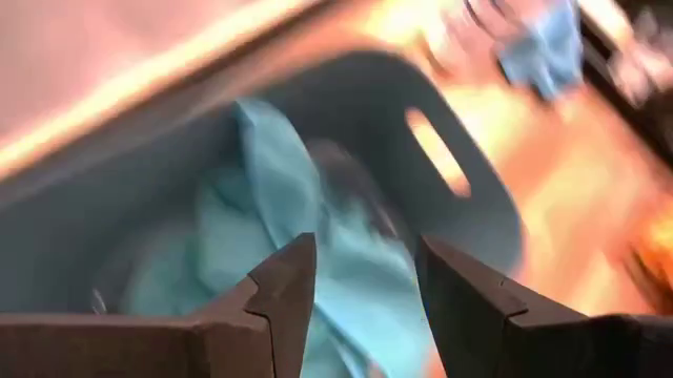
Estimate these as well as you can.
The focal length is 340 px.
Q1. How far is point [101, 63] from where the picture was taken?
A1. Along the camera's viewing axis, point [101, 63] is 280 mm out.

Q2. How far is point [196, 298] from where the picture was taken?
A2. Along the camera's viewing axis, point [196, 298] is 249 mm out.

Q3. How far is point [333, 358] from where the picture was taken?
A3. Along the camera's viewing axis, point [333, 358] is 208 mm out.

Q4. How far is point [208, 183] from where the picture was taken?
A4. Along the camera's viewing axis, point [208, 183] is 256 mm out.

Q5. How far is point [348, 181] from where the picture was taken?
A5. Along the camera's viewing axis, point [348, 181] is 313 mm out.

Q6. How far is point [228, 59] from where the picture was taken?
A6. Along the camera's viewing axis, point [228, 59] is 304 mm out.

